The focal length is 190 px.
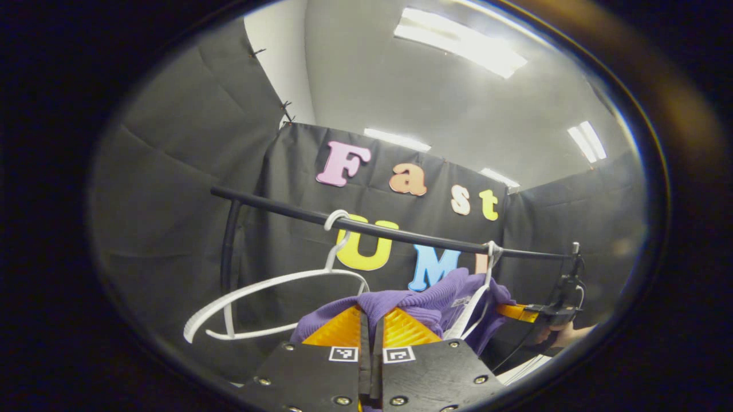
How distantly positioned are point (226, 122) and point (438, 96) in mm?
2294

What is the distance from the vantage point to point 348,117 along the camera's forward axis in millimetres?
2649

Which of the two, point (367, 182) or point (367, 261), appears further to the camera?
point (367, 182)

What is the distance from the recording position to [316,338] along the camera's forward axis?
2.85 inches

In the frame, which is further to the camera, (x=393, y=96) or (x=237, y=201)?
(x=393, y=96)

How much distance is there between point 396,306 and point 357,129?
10.841 feet

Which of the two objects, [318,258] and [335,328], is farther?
[318,258]

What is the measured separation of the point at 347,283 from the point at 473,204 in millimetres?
1049

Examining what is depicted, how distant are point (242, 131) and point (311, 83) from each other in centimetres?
187.1

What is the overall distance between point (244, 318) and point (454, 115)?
3194 millimetres

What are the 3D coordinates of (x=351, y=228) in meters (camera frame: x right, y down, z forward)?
(-0.021, 0.033, 0.263)

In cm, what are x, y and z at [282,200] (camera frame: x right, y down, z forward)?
(-43.9, -4.9, 87.7)

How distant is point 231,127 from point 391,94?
208.4cm

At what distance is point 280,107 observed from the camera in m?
1.014

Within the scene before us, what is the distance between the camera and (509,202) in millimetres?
1262

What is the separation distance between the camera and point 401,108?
7.219ft

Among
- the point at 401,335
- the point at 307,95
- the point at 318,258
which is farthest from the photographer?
the point at 307,95

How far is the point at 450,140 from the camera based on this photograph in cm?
264.0

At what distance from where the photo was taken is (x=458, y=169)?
1259 mm

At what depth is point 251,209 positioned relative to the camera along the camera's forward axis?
811mm

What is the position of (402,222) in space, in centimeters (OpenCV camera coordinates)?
(20.4, 9.0, 101.2)

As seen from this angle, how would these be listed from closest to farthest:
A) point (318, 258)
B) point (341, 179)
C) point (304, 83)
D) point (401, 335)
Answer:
point (401, 335) < point (318, 258) < point (341, 179) < point (304, 83)

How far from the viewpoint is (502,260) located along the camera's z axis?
0.980 metres
